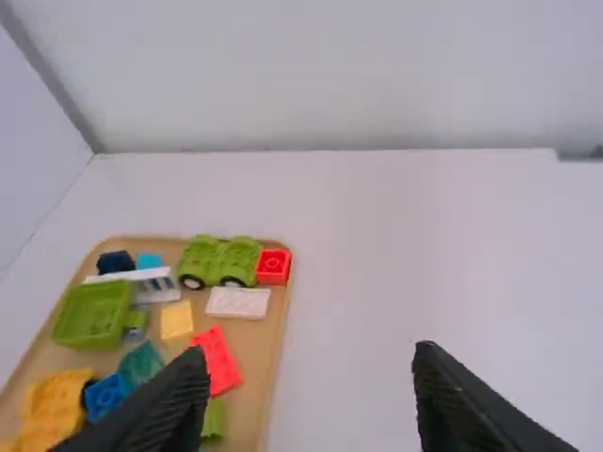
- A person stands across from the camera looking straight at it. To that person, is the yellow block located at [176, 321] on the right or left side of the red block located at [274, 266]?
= right
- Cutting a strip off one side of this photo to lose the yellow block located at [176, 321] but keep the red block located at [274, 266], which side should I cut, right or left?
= left
